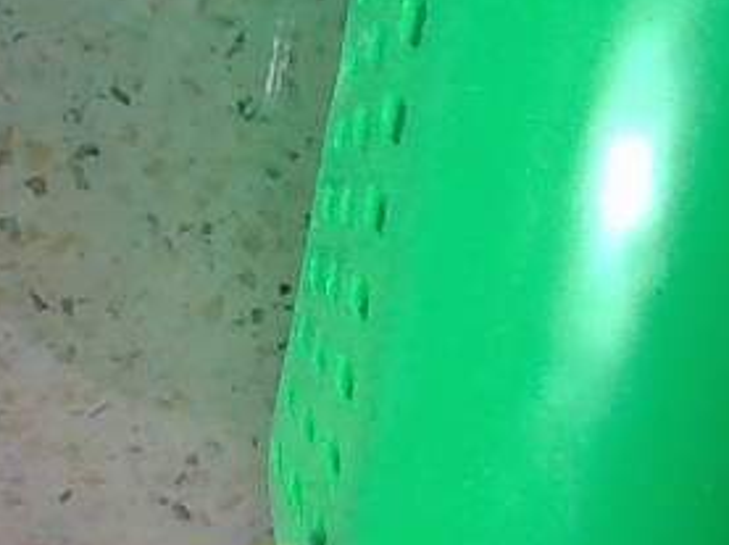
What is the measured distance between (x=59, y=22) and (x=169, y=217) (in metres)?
0.03

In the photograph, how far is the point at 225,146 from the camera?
0.12 m

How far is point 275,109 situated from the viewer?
0.12m

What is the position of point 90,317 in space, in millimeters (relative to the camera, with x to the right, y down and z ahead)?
(-33, 5, 123)

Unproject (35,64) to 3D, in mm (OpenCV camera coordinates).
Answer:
(-35, -22, 109)

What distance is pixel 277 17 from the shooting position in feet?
0.38

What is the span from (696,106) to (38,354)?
0.10 metres

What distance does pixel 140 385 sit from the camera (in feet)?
0.42

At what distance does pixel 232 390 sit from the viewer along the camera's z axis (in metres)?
0.14

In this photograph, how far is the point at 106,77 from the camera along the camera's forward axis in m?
0.11

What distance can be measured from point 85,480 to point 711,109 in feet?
0.36

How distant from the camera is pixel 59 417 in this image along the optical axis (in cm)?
12.7

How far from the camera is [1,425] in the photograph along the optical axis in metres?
0.12

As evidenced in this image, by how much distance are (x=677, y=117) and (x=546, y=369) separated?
0.47 inches

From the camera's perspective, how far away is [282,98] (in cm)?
12.1

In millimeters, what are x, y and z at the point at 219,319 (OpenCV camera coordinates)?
(-18, 6, 130)

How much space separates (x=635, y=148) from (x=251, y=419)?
10.4 cm

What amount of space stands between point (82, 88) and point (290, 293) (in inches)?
1.47
